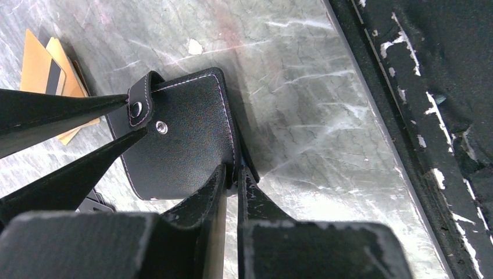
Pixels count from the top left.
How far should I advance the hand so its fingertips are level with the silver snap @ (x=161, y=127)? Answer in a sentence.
The along-axis distance from the fingertips to the silver snap @ (x=161, y=127) works out to 26 millimeters.
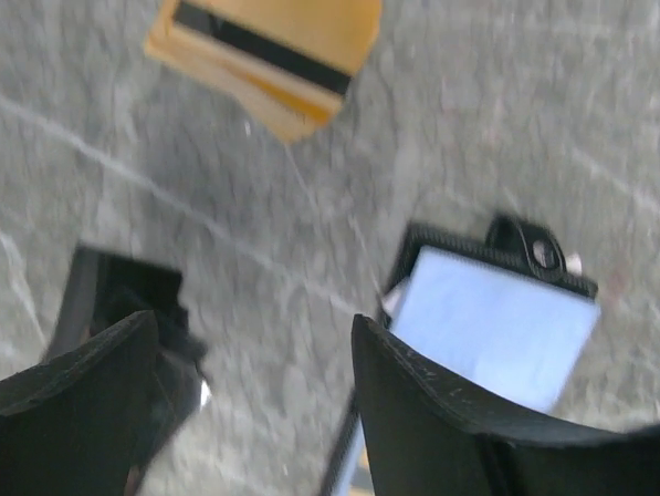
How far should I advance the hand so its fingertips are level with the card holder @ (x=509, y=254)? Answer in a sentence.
The along-axis distance from the fingertips to the card holder @ (x=509, y=254) works out to 77 millimeters.
